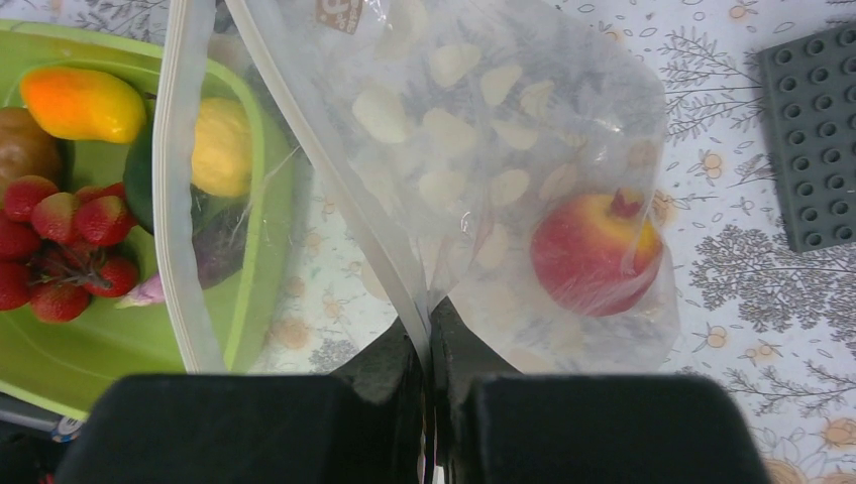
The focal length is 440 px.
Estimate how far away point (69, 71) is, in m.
0.356
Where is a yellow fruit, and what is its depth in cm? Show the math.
Location: (221, 146)
Edges: (222, 98), (222, 196)
Size in pixels = 196 - 98 = 98 px
Actual size ≈ 6.9 cm
Distance = focal length × actual size / size in pixels = 440 × 6.9 / 98 = 31.0 cm
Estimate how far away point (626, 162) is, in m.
0.300
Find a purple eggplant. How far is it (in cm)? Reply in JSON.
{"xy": [221, 237], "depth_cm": 33.8}
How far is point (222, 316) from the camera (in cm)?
34.4
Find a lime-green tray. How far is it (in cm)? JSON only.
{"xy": [64, 362], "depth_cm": 37.6}
